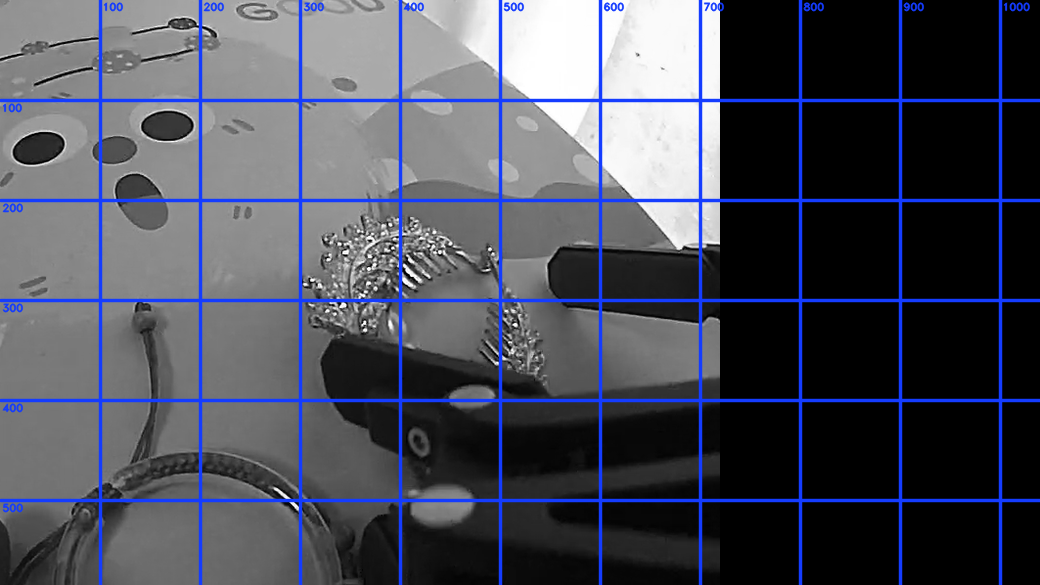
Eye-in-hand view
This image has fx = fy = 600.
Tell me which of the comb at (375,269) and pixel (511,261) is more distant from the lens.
pixel (511,261)
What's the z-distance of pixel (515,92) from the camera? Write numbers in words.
twenty-seven centimetres
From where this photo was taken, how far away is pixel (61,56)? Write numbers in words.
twenty-one centimetres
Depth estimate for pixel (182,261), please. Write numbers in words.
sixteen centimetres
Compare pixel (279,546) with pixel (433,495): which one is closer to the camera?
pixel (433,495)
